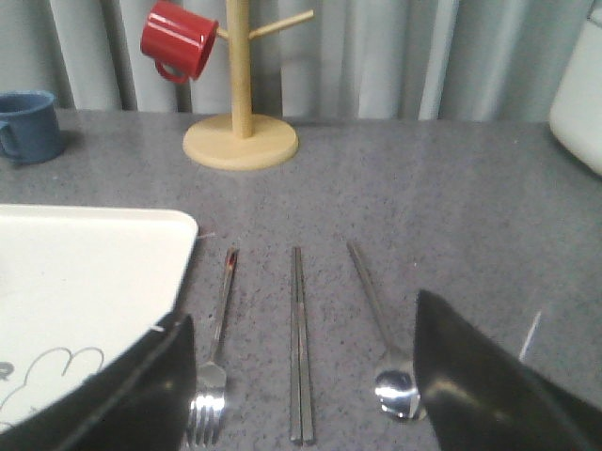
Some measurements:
1. Am I to the right of the tray at <86, 272>, meaning I should slide left?
(A) No
(B) Yes
(B) Yes
2. Am I to the right of the fork at <212, 380>, meaning I should slide left?
(A) No
(B) Yes
(B) Yes
3. Am I to the right of the spoon at <381, 329>, meaning I should slide left?
(A) Yes
(B) No
(B) No
4. Would the hand remain short of the fork at <212, 380> following a 30 centimetres forward move along its axis?
(A) No
(B) Yes
(A) No
5. The chopsticks at <299, 349>, left or right of the fingertips, and how much?
left 0.3 centimetres
